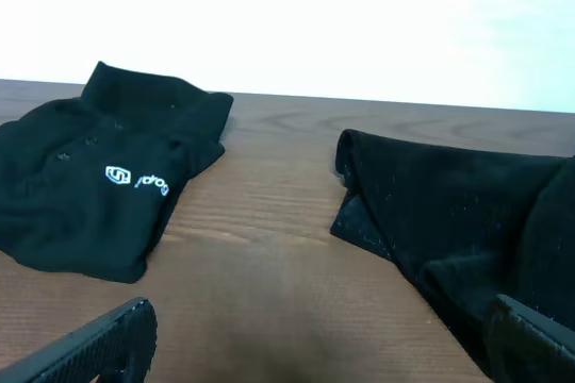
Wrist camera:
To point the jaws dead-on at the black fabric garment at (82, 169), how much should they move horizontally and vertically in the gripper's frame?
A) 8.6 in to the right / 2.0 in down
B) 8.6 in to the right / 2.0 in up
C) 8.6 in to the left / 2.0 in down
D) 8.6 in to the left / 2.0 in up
C
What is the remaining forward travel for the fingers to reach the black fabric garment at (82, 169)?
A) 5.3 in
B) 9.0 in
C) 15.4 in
B
